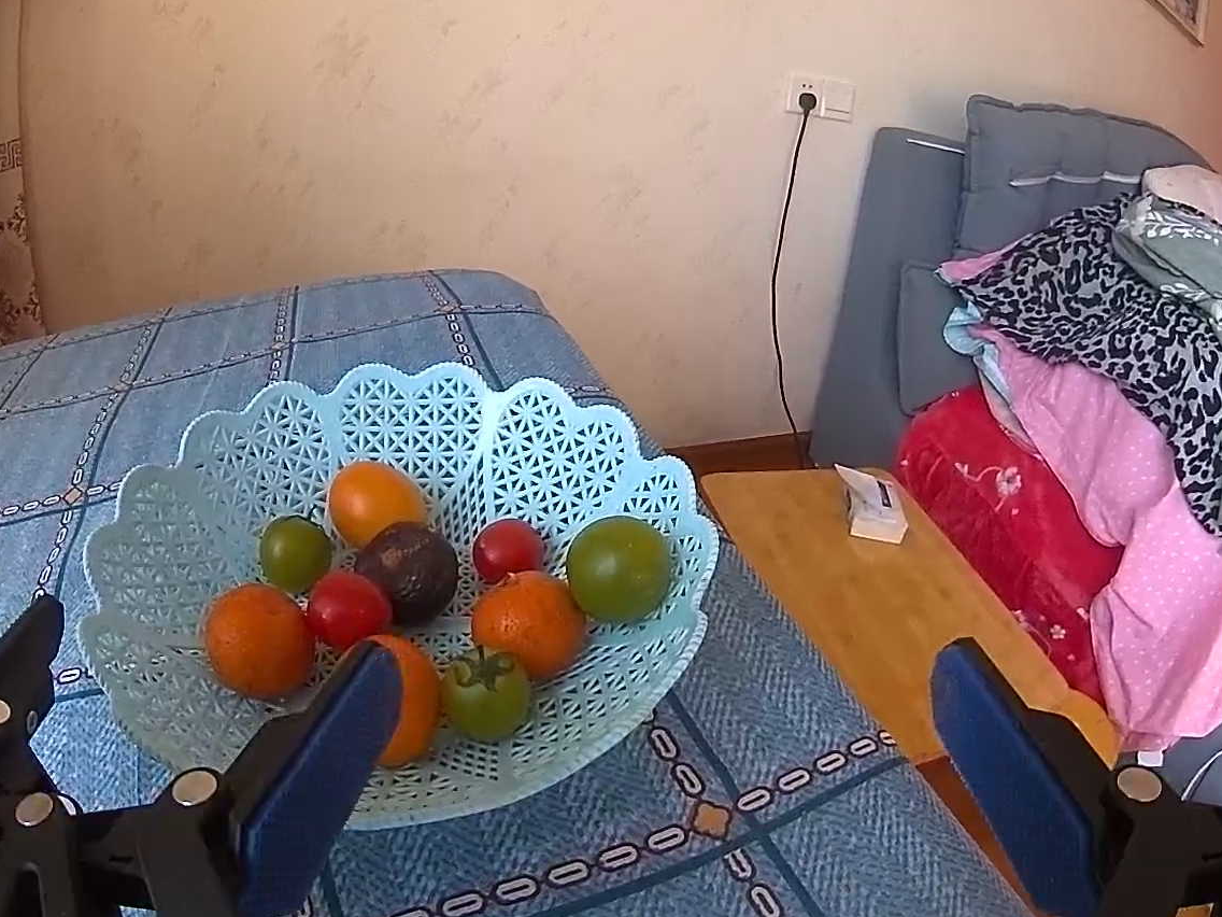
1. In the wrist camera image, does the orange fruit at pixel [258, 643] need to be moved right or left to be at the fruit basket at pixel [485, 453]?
Right
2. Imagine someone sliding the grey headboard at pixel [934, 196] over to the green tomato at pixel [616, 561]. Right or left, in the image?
Left
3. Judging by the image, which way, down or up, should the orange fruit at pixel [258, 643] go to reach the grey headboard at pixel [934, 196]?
Up
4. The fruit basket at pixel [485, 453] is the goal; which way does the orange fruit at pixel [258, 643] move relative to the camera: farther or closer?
Farther
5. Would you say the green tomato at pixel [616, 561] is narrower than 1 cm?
Nope
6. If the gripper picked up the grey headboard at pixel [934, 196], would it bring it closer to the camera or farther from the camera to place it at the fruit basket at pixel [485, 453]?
Closer
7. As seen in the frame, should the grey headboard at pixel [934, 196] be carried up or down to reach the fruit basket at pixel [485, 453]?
Down
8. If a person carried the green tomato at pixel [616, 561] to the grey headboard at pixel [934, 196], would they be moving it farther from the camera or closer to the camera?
Farther
